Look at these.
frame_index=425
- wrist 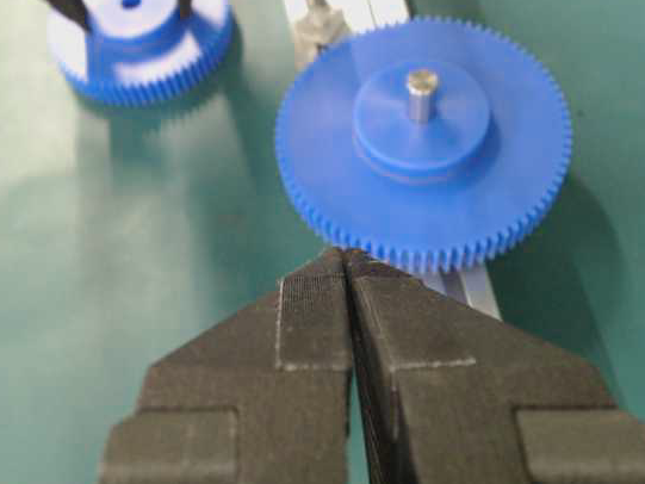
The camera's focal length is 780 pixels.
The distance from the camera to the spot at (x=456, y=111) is 31.6cm.
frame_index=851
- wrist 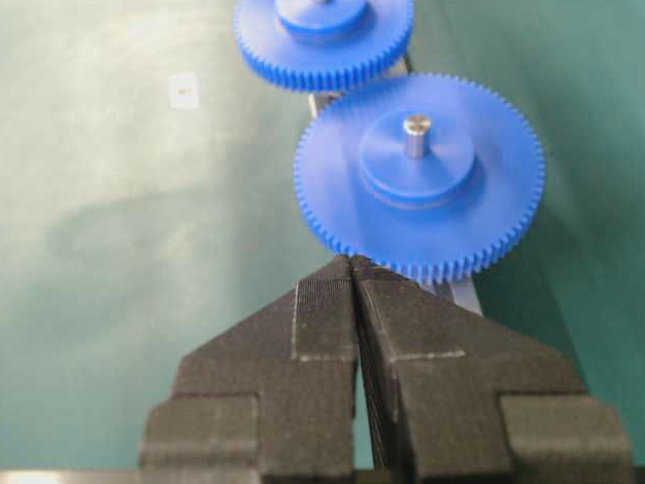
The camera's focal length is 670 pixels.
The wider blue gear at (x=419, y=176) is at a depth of 31.6cm.
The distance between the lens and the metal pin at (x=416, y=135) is 30.8cm.
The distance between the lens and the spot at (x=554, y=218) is 36.8cm.
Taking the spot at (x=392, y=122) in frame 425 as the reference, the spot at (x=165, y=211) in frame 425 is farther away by 6.1cm.
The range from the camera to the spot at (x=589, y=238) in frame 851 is 36.0cm.
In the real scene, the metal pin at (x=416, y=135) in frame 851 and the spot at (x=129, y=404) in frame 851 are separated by 19.3cm, point to point.
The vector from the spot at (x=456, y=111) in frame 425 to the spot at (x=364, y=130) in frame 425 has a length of 3.9cm.
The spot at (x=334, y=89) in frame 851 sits 33.0cm from the camera.
